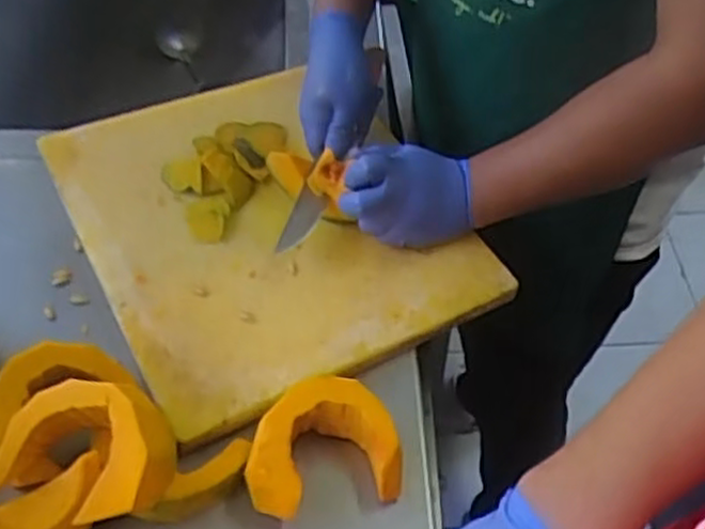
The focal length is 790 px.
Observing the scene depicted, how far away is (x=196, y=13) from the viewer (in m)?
1.655

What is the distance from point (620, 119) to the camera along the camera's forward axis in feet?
2.216

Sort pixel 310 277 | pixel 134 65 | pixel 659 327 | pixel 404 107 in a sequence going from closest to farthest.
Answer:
pixel 310 277, pixel 404 107, pixel 134 65, pixel 659 327

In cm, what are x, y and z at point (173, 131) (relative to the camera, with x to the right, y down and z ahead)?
(-19.3, -14.4, 87.5)

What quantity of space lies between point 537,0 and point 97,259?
47.3 centimetres

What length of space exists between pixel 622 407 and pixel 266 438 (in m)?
0.289

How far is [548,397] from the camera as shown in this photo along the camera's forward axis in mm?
1129

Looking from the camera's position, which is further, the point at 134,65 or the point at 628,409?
the point at 134,65

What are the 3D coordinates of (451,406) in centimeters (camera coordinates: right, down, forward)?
(20.0, 28.7, 158.7)

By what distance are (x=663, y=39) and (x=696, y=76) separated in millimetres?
41

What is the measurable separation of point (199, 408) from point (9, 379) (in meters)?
0.146

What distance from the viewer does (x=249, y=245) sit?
766 mm

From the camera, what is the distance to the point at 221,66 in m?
1.701

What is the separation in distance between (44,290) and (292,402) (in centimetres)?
29.2

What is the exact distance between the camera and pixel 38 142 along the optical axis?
2.782 ft

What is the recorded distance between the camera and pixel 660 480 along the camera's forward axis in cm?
39.4

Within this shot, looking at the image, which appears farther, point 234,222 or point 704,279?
point 704,279

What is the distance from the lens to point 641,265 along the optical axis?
0.918 m

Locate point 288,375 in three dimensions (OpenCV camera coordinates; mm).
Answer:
(-53, 94, 676)

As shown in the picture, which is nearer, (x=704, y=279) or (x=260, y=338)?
(x=260, y=338)

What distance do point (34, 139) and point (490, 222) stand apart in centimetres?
49.3

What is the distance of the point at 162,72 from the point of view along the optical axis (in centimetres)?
161.5

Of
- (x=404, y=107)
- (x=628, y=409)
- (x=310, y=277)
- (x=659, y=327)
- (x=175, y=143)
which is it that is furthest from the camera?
(x=659, y=327)
